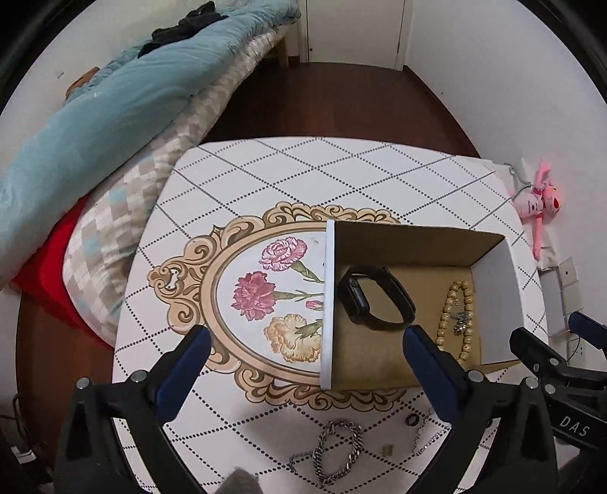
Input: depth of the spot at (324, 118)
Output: 40.5 in
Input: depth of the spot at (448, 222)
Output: 9.6 in
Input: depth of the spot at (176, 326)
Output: 7.9 in
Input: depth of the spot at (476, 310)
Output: 7.6 in
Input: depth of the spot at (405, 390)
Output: 6.7 in
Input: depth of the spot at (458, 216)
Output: 9.8 in
